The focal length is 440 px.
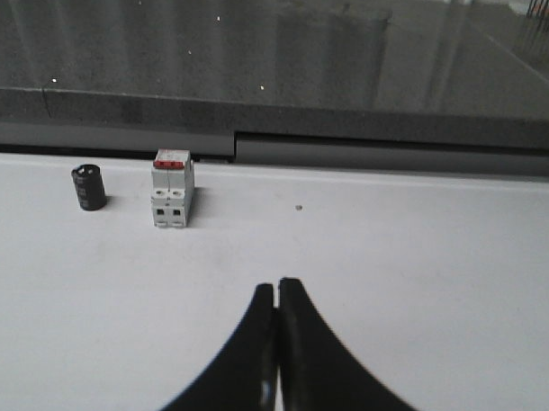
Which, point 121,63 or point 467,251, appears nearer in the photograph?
point 467,251

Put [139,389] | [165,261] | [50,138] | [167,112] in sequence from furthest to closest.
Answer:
[50,138] → [167,112] → [165,261] → [139,389]

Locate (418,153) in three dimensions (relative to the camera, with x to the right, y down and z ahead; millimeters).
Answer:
(197, -72, 608)

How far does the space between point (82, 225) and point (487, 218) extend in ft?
1.564

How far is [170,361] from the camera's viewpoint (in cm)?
36.7

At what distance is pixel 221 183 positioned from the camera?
1.874 feet

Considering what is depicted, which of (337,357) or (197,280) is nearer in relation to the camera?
(337,357)

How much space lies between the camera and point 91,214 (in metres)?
0.505

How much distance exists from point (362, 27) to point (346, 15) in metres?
0.081

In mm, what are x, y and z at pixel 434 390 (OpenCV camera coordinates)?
(128, 149, 363)

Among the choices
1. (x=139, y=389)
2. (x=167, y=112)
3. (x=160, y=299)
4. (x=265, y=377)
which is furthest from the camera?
(x=167, y=112)

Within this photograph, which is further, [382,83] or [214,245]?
[382,83]

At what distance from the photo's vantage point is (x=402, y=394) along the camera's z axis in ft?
1.178

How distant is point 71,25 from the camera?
2.362 feet

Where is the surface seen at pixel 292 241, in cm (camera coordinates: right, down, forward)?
(2.1, 4.0, 49.4)

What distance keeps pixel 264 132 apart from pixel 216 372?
0.545m

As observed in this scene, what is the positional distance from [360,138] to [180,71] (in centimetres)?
26.0

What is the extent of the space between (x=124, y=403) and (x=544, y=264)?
443 millimetres

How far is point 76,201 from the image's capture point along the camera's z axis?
521mm

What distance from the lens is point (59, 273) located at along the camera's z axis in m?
0.433

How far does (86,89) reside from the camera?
0.536 m

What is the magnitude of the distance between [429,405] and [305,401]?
1.093 feet

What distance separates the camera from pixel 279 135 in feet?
1.982
